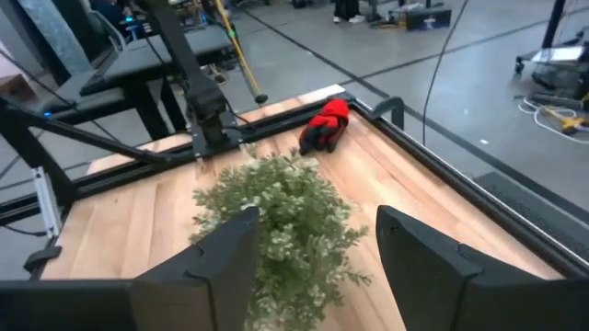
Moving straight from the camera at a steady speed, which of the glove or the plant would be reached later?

the glove

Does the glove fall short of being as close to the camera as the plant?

yes

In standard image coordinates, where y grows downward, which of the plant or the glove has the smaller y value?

the glove

